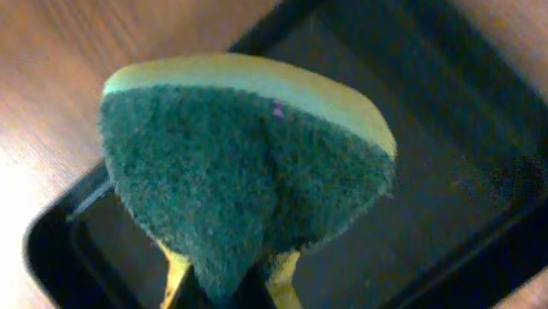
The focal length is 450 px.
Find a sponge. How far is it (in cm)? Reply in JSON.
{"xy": [251, 148], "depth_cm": 7.8}
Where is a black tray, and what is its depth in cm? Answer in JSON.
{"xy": [503, 195], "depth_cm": 25.8}
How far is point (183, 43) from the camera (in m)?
0.288
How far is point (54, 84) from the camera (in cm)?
29.9
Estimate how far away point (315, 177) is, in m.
0.080
